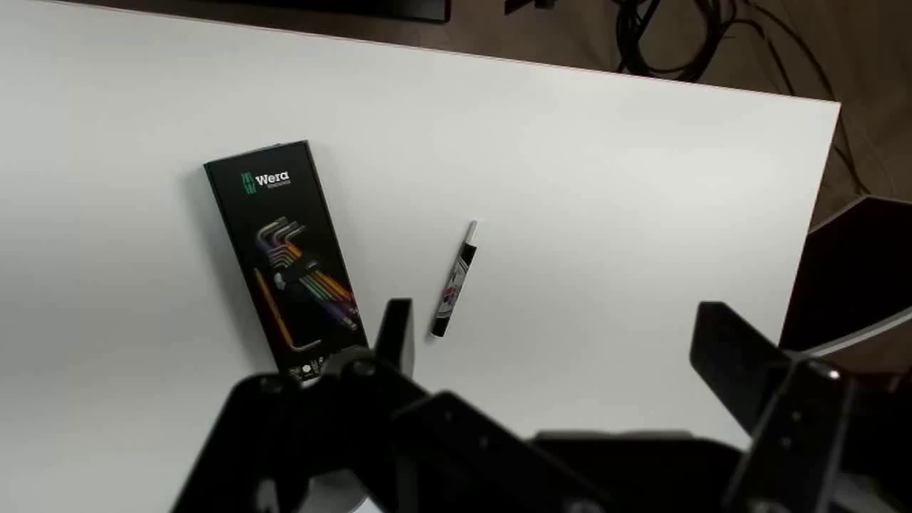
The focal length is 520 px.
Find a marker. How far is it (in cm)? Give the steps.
Pixel: (464, 261)
Edges: (435, 335), (477, 222)
Apparent span = √((477 − 435)² + (335 − 222)²) = 121 px
Real span ≈ 14.3 cm
Distance from the camera = focal length × real span / apparent span = 520 × 14.3 / 121 = 61.5 cm
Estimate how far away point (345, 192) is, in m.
0.555
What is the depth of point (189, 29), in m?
0.482
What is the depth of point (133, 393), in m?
0.554
